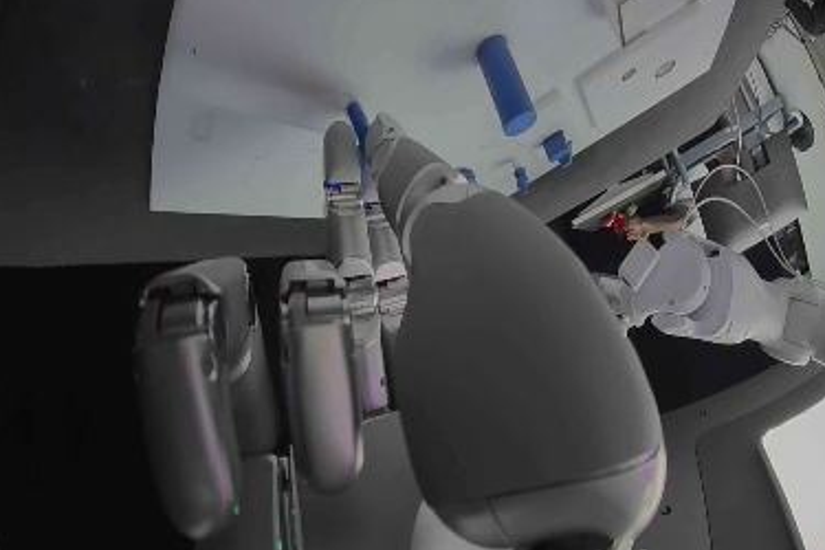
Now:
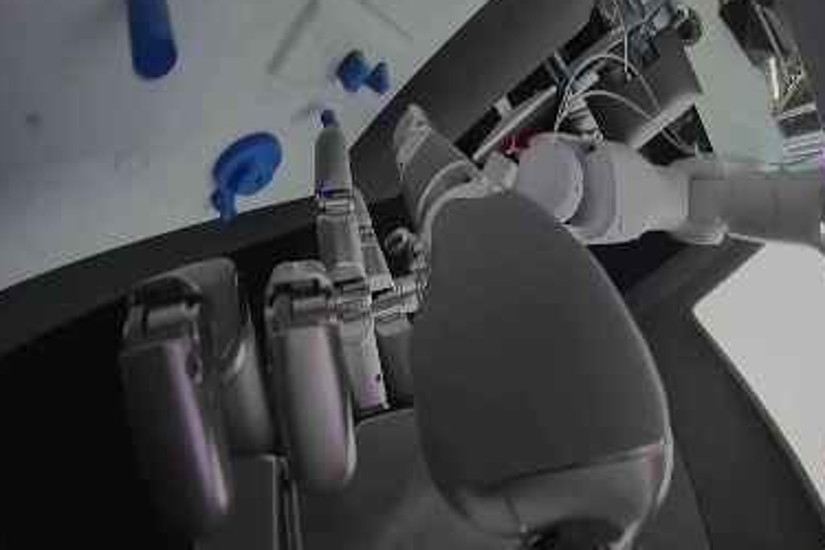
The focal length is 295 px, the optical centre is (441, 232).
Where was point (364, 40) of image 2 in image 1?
[569, 123]
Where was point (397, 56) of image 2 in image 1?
[580, 136]
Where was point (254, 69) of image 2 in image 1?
[496, 124]
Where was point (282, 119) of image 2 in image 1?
[485, 163]
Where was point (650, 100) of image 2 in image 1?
[761, 209]
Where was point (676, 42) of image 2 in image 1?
[787, 149]
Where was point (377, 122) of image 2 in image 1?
[537, 180]
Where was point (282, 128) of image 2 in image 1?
[482, 170]
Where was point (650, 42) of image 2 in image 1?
[762, 146]
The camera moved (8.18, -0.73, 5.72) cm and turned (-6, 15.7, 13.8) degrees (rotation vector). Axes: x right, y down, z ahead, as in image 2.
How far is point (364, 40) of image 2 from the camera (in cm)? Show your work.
Match in image 1: (569, 123)
Lens distortion: too large to triangulate
Estimated depth ≈ 20.5 cm
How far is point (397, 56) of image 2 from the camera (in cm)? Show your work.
Match in image 1: (580, 136)
Lens distortion: too large to triangulate
Estimated depth ≈ 25.5 cm
